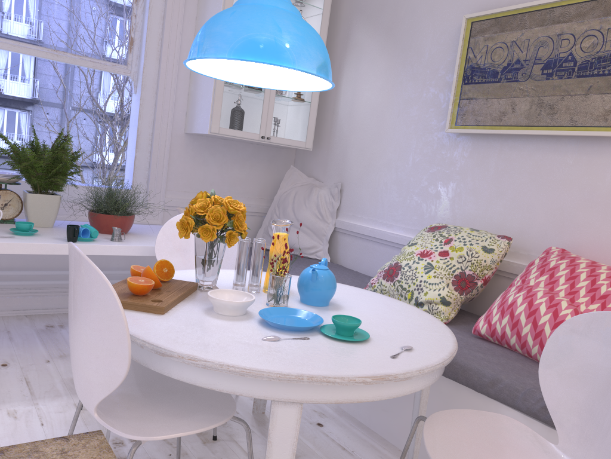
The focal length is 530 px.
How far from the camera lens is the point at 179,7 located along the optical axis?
3.50 metres

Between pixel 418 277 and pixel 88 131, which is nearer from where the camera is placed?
pixel 418 277

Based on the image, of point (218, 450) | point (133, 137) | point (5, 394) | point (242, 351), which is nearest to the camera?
point (242, 351)

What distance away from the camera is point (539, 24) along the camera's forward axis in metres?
2.50

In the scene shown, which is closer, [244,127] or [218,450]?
[218,450]

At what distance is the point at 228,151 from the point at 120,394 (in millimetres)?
2661

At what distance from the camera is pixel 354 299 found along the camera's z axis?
2.01 metres

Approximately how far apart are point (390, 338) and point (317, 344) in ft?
0.86

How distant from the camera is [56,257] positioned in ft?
10.9

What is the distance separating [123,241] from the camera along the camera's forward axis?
2.65 meters

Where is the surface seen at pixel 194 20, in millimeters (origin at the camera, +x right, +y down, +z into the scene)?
(-750, -1412, 3583)

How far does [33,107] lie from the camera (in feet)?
19.9

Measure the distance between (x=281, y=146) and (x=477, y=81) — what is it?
1.54 meters

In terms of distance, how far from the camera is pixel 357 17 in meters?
3.68

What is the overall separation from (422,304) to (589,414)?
1.12m

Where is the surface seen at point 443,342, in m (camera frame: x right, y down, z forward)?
(0.42, 0.34, 1.60)

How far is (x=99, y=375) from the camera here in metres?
1.22

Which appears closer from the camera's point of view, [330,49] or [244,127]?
[244,127]

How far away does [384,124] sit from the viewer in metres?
3.42

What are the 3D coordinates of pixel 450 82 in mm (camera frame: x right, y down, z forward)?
(822, -829, 2995)

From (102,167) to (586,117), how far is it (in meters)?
4.30

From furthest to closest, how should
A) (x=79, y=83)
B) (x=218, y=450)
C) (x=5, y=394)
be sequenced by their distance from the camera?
1. (x=79, y=83)
2. (x=5, y=394)
3. (x=218, y=450)

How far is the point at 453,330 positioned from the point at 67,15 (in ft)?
9.57
